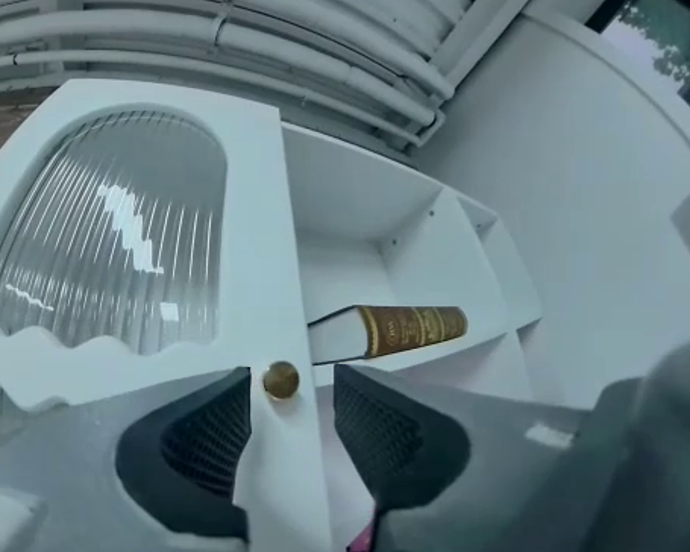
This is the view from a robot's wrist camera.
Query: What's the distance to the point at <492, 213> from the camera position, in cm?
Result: 62.7 cm from the camera.
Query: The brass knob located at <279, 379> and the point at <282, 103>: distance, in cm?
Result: 109.8 cm or so.
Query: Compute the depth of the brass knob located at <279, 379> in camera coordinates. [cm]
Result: Around 11.7 cm.
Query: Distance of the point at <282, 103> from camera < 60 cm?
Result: nope
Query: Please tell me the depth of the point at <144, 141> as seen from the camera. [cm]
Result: It's roughly 14.3 cm from the lens.
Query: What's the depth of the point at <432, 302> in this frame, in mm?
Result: I'd say 517 mm.
